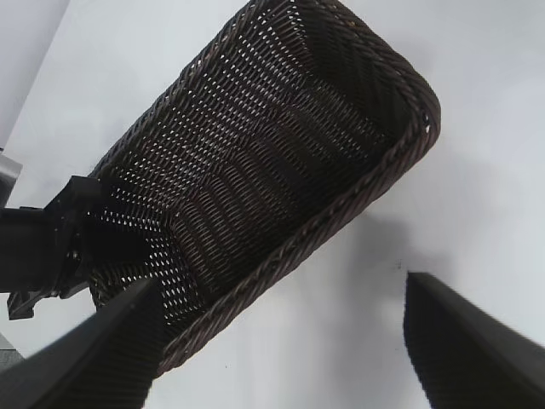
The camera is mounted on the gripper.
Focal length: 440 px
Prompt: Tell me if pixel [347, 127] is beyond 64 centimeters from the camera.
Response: No.

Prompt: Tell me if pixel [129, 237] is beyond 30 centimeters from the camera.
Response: Yes.

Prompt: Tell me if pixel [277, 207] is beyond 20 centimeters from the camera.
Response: Yes.

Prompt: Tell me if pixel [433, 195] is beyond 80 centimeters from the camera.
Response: No.

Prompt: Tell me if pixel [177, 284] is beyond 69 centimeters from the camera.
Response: No.

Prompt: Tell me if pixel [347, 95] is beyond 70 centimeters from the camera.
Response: No.

